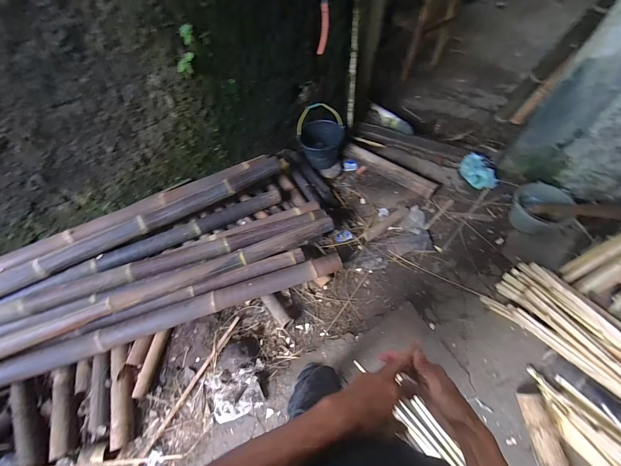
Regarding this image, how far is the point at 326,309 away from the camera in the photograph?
1.28 meters

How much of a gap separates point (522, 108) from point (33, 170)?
2583 millimetres

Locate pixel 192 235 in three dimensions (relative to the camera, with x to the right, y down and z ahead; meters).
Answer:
(-0.592, 0.014, 1.363)

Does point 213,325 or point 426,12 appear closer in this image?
point 213,325

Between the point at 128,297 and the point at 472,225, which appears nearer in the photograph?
the point at 128,297

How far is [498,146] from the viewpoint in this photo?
1895 mm

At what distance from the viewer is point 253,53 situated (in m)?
1.22

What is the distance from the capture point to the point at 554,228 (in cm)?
130.2

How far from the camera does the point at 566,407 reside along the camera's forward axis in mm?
977

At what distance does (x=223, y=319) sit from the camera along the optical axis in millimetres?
1250

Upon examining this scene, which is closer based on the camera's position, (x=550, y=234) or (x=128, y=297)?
(x=128, y=297)

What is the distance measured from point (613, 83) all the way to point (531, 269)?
746 millimetres

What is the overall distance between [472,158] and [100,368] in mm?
2089

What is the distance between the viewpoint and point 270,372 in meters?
1.18

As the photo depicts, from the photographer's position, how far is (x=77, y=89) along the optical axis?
0.99 metres

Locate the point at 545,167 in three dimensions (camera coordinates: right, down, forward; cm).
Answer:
(116.4, -32.5, 134.6)

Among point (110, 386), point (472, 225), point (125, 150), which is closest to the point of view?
point (110, 386)

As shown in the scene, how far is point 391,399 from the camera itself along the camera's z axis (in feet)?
1.14

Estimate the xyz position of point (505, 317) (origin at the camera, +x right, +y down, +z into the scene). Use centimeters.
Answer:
(83.5, 36.1, 116.4)

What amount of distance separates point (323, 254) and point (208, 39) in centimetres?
102.6

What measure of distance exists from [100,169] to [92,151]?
9.7 centimetres

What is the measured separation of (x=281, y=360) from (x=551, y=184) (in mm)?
1589

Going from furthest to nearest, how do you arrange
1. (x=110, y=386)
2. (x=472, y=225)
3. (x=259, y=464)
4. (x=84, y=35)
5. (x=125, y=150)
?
(x=472, y=225) > (x=125, y=150) > (x=110, y=386) > (x=84, y=35) > (x=259, y=464)
